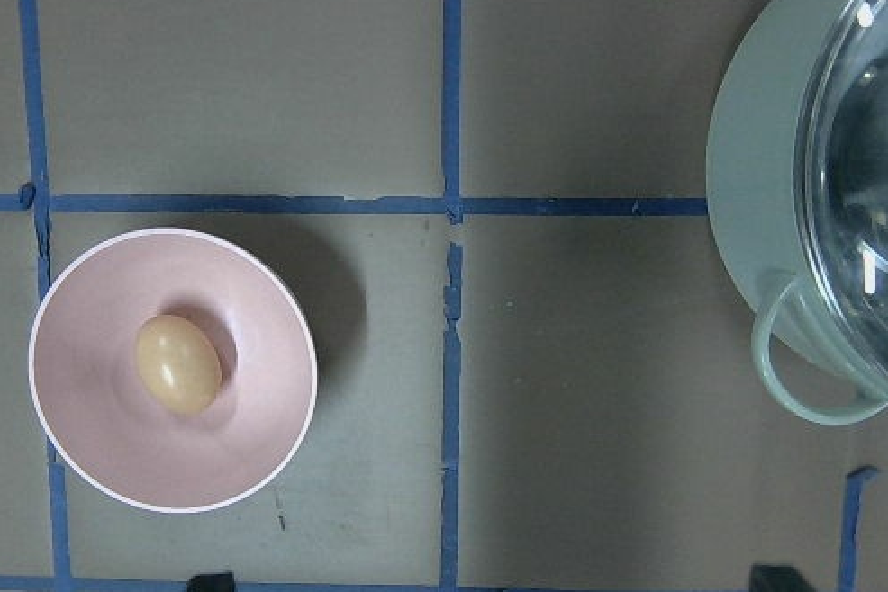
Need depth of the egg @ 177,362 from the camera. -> 45.6 cm
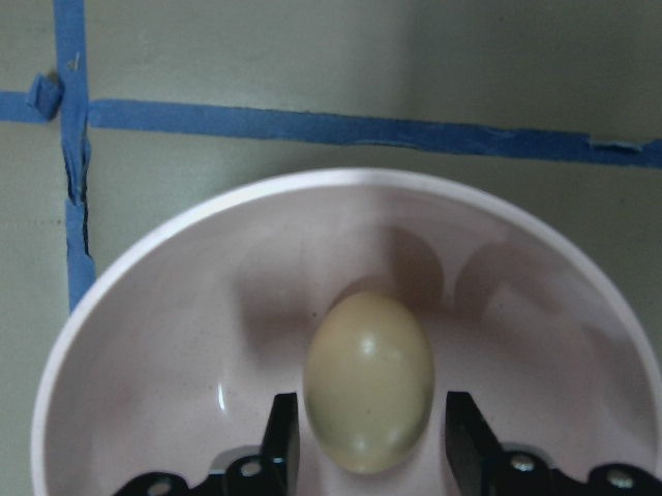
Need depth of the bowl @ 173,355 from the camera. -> 15.3 cm
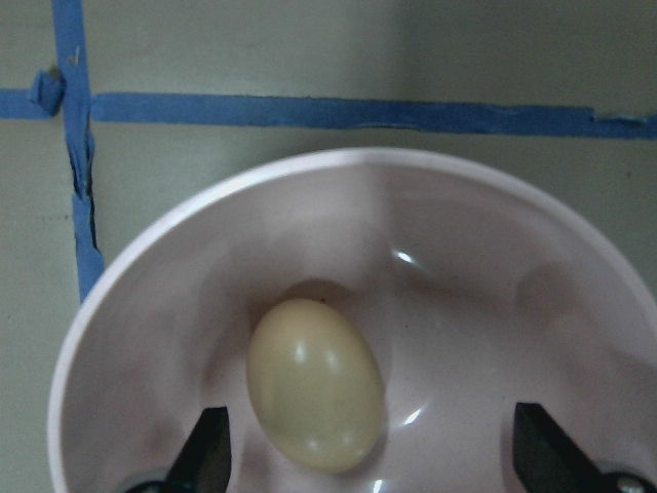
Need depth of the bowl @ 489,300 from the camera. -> 15.5 cm
